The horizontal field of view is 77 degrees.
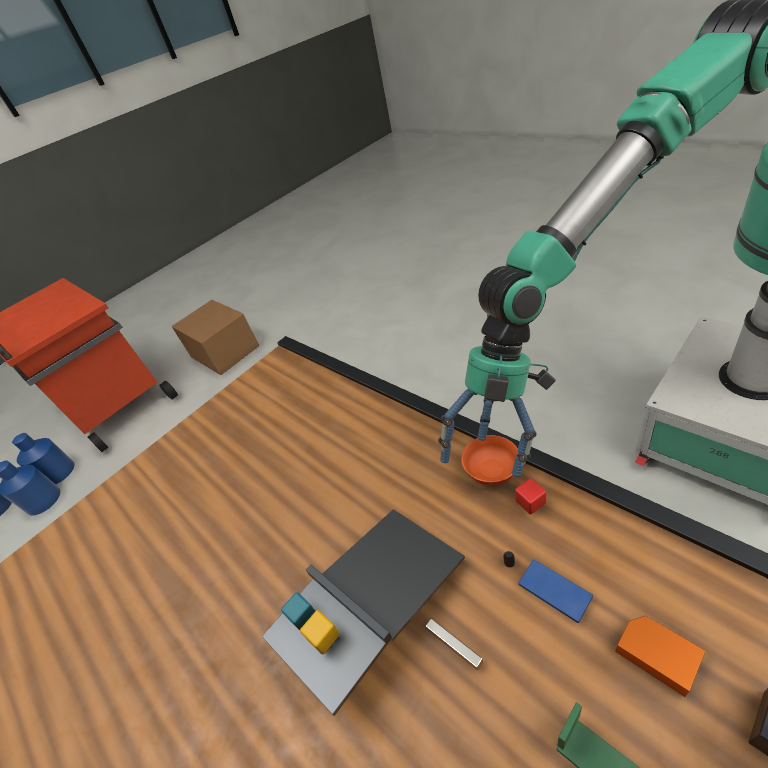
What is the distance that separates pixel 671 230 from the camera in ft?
9.477

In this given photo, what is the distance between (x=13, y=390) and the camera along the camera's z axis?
3.170m

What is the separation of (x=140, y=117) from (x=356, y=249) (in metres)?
1.904

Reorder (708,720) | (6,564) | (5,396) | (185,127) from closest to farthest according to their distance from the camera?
(708,720) < (6,564) < (5,396) < (185,127)

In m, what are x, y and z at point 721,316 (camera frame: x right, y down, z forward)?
(1.613, -0.323, 2.285)

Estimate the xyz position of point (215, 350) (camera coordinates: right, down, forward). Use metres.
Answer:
(-0.956, -0.190, 2.711)

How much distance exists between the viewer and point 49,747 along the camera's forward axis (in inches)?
29.24

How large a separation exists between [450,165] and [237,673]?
4460 millimetres

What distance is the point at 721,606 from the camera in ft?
2.257

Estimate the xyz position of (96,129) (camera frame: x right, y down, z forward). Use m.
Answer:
(-2.054, -1.818, 3.415)

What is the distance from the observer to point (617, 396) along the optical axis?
6.802 feet

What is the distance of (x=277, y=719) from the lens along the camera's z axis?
2.310ft

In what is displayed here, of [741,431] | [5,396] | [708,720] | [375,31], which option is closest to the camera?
[708,720]

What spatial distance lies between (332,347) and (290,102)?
298.8cm

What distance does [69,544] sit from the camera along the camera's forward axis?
102.5 cm

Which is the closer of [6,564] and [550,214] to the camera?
[6,564]

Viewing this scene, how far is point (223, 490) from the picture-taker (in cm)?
104.3

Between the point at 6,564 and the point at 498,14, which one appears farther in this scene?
the point at 498,14

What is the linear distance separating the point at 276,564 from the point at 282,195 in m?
4.482

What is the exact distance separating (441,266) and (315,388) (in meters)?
2.155

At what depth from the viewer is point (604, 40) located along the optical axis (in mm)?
3631

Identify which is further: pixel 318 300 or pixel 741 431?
pixel 318 300

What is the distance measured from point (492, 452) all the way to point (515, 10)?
14.496ft
